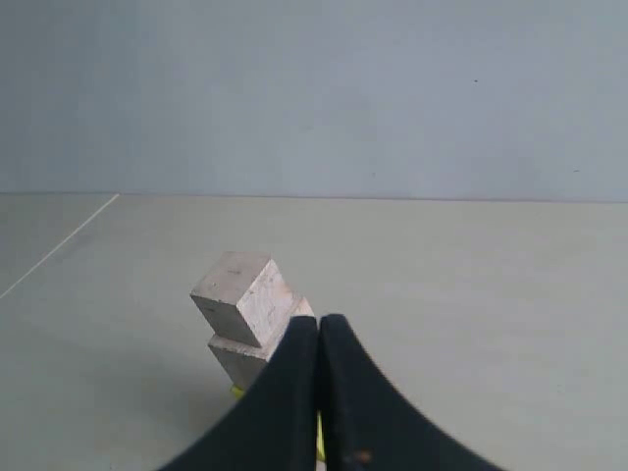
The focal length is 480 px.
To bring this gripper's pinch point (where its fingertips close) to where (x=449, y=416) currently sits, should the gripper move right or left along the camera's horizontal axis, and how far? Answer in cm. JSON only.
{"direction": "right", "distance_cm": 11.7}

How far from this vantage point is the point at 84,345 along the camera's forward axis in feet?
2.157

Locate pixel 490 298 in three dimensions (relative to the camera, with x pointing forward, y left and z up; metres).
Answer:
(0.506, -0.185, -0.087)

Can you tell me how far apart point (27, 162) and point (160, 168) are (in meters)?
0.419

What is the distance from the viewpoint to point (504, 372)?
436mm

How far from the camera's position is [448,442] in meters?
0.067

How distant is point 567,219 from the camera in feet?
1.842

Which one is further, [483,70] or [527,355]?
[483,70]

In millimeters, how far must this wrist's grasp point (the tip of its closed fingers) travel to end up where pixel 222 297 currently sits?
166

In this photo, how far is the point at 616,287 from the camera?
1.543ft

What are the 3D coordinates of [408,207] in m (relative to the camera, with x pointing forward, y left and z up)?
(0.672, -0.134, 0.011)

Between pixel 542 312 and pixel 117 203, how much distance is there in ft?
2.669

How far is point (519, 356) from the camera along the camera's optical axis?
44.4 centimetres

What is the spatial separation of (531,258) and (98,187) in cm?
87.2

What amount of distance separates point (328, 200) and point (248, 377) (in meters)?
0.461

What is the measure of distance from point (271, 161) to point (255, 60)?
16.7cm

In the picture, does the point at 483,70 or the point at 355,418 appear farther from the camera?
the point at 483,70

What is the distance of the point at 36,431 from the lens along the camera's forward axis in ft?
1.842

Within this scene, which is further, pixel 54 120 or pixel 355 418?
pixel 54 120

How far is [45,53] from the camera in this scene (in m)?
0.818

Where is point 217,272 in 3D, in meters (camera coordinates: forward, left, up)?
(0.299, 0.059, -0.035)

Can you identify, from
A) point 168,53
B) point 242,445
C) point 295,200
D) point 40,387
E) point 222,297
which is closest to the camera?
point 242,445

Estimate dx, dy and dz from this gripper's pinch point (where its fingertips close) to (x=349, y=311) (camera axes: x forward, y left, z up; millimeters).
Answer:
(434, -41, -77)

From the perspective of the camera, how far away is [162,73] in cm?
73.0

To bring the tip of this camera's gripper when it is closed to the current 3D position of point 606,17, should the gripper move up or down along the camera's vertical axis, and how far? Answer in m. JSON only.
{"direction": "up", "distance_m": 0.213}

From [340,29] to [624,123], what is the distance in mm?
315

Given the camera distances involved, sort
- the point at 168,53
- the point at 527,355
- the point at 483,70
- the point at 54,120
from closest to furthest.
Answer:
the point at 527,355 → the point at 483,70 → the point at 168,53 → the point at 54,120
